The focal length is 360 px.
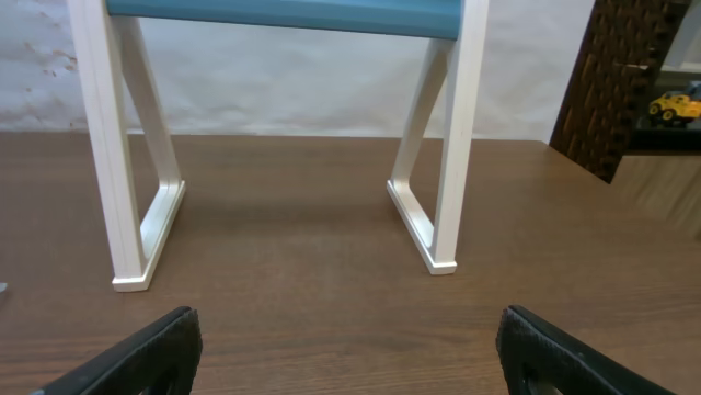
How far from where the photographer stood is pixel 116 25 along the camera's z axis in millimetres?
258

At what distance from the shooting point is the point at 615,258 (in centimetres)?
40.8

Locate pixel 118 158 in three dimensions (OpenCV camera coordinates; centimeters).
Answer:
(-17.3, -3.1, 26.8)

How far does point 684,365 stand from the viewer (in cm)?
29.3

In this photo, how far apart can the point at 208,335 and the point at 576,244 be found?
0.41 m

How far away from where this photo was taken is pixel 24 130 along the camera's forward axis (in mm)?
540

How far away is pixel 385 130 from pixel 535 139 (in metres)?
0.32

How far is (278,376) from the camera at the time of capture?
10.01 inches

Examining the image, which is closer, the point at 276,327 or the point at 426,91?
the point at 276,327

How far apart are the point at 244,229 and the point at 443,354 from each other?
235 mm

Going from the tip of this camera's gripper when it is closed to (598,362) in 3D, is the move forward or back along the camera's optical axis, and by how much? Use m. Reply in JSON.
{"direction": "back", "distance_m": 0.033}

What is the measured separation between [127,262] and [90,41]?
17.0 centimetres

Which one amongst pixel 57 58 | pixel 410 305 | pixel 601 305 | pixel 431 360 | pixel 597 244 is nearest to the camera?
pixel 431 360

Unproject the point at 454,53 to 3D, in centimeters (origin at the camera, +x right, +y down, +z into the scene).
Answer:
(9.0, -12.6, 30.6)

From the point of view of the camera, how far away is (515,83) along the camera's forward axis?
0.65 metres

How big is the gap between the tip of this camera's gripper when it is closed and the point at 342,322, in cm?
21.2

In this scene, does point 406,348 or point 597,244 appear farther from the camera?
point 597,244

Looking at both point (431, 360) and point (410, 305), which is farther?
point (410, 305)

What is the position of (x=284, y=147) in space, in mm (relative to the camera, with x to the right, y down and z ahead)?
(-104, -85, 578)

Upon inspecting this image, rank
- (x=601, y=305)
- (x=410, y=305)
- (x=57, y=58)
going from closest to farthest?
(x=410, y=305)
(x=601, y=305)
(x=57, y=58)

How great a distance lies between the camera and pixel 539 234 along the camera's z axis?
0.44m

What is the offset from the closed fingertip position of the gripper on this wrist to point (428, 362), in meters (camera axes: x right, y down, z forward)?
(0.061, 0.094, 0.175)

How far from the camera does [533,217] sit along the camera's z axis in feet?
1.53

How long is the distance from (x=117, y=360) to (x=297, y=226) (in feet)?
1.11

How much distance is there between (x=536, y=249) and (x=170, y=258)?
1.287ft

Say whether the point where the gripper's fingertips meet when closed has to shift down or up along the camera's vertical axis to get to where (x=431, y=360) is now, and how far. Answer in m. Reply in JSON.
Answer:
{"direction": "down", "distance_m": 0.093}

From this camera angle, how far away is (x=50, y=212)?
1.264 ft
